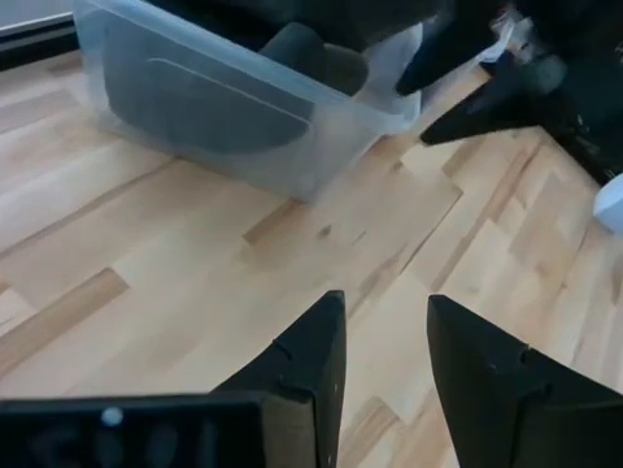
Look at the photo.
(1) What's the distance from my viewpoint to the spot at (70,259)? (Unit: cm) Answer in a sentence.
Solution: The spot at (70,259) is at a depth of 32.6 cm.
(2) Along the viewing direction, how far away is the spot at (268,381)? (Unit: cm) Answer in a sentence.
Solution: From the look of it, the spot at (268,381) is 6.4 cm from the camera.
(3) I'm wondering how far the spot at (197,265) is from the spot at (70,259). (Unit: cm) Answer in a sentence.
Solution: The distance separating the spot at (70,259) and the spot at (197,265) is roughly 9.0 cm.
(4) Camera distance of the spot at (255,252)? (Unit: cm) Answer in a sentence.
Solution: From where the picture was taken, the spot at (255,252) is about 39.2 cm away.
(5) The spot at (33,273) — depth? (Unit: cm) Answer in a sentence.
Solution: From where the picture was taken, the spot at (33,273) is about 31.2 cm away.
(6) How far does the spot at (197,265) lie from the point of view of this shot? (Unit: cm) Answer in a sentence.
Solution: From the viewpoint of this photo, the spot at (197,265) is 36.3 cm away.
